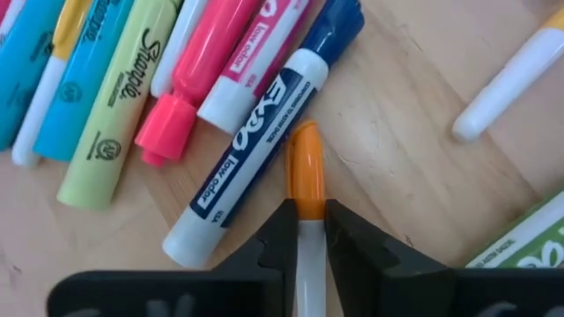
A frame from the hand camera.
Suppose a hand passes sideways just in front of the lens, blocking the blue marker at 67,114 later than the orange-and-white marker at 541,51. From which side, left or right, did it enter?
Answer: Right.
If a robot that mixes up left and right were told to grab the one on the left in this view, which of the orange-and-white marker at 541,51 or the yellow cap at 65,34 would it grab?
Answer: The orange-and-white marker.
If something struck the blue marker at 67,114 on its right as seen in the photo, would the blue marker at 67,114 move toward the middle or the edge of the frame?
Answer: The edge.
